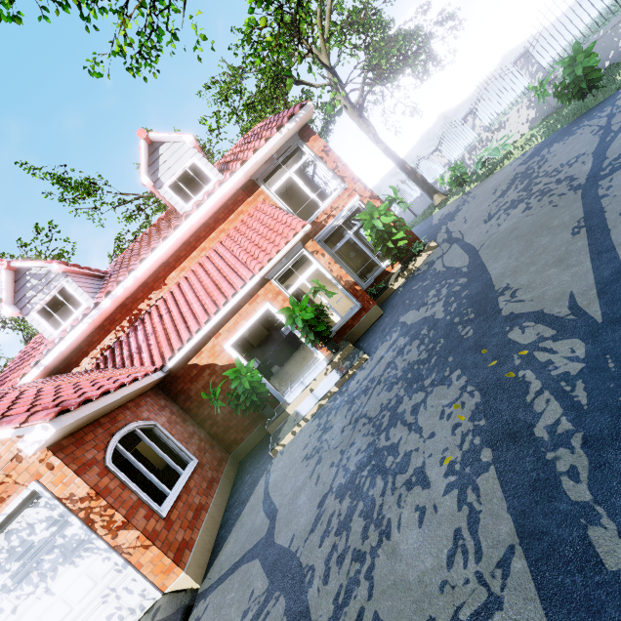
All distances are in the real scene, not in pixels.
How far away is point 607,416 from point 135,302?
1155 centimetres

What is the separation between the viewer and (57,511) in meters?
4.72

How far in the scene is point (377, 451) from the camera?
3.85m

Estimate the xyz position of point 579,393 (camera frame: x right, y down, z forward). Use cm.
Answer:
(203, 62, 235)

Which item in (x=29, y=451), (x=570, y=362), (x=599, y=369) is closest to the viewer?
(x=599, y=369)

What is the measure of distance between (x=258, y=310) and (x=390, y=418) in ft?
17.6

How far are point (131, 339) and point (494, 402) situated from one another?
10203 mm

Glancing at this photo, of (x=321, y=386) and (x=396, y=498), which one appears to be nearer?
(x=396, y=498)

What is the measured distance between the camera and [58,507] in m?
4.59

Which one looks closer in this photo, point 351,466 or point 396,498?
point 396,498

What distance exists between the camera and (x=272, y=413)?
8.02 metres

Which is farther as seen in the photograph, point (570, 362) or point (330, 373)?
point (330, 373)

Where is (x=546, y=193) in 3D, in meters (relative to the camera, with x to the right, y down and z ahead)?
(4.64, -2.30, 6.15)

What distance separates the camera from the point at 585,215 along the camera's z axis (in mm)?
4321

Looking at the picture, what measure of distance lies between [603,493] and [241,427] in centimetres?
806

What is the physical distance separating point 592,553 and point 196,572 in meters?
5.44

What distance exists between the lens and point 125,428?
20.4ft

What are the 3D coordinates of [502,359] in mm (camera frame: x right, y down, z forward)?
(2051, 526, 3343)

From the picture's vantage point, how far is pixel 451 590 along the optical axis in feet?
6.56

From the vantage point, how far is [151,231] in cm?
1242

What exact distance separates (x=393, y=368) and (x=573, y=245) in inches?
119

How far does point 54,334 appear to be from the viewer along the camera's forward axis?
10.3 meters

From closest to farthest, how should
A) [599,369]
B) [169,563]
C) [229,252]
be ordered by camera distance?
[599,369] < [169,563] < [229,252]
